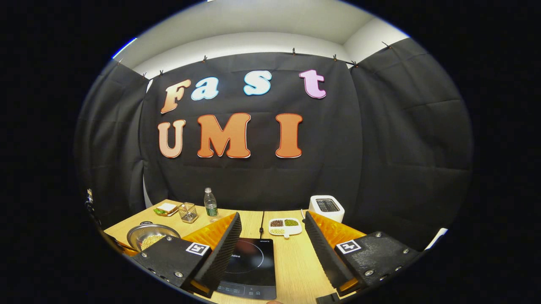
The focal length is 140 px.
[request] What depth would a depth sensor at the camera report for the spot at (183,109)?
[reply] 74.3 centimetres.
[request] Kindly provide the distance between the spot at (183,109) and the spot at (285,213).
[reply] 102.1 centimetres.
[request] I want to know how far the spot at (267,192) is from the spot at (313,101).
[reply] 71.9 centimetres.
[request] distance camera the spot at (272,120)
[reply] 77.7 centimetres.
